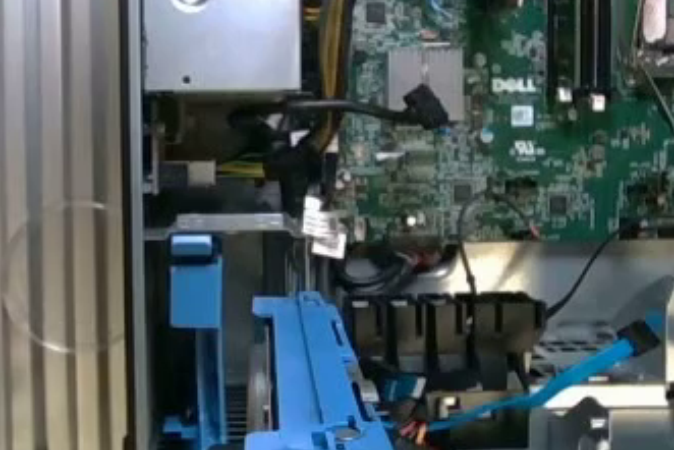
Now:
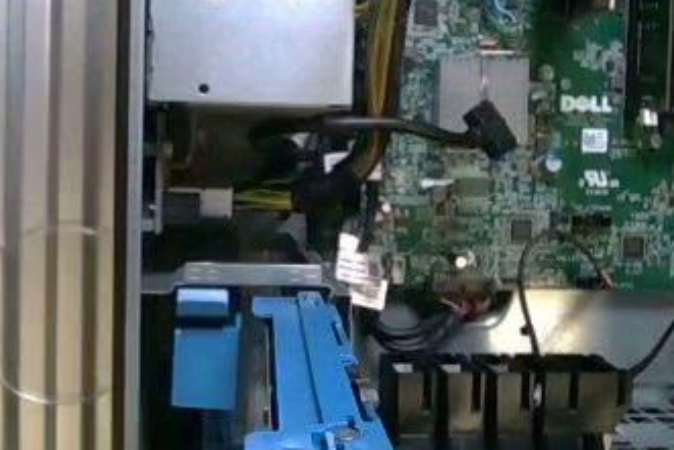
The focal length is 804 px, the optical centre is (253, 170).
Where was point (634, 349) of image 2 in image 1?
[557, 289]
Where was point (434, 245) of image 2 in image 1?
[389, 208]
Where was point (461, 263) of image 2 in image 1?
[411, 222]
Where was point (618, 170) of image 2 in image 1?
[542, 139]
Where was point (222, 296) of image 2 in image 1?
[207, 239]
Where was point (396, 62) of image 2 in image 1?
[343, 55]
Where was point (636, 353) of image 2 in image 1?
[558, 292]
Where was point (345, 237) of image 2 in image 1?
[309, 199]
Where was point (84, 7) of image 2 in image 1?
[89, 16]
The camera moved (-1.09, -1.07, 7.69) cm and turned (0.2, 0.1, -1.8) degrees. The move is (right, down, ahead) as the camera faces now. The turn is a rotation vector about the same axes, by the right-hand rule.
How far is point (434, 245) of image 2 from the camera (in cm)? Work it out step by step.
Same point in image 1: (389, 208)
Lens distortion: small
Corrected for the turn = (389, 208) rotated by (-0.2, -0.1, 1.8) degrees = (386, 215)
Parallax in x = 386 − 434 = -48 px
Pixels from centre = 386 − 253 = 133 px
Depth = (focal length × move right − pixels from centre × move ahead) / parallax = (804 × (-1.09) − 133 × 7.69) / (-48) = (-876.36 − 1022.77) / (-48) = -1899.13 / (-48) = 39.6 cm
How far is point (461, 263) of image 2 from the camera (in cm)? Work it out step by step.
Same point in image 1: (411, 222)
Lens distortion: small
Corrected for the turn = (411, 222) rotated by (-0.2, -0.1, 1.8) degrees = (408, 230)
Parallax in x = 408 − 461 = -53 px
Pixels from centre = 408 − 253 = 155 px
Depth = (focal length × move right − pixels from centre × move ahead) / parallax = (804 × (-1.09) − 155 × 7.69) / (-53) = (-876.36 − 1191.95) / (-53) = -2068.31 / (-53) = 39.0 cm
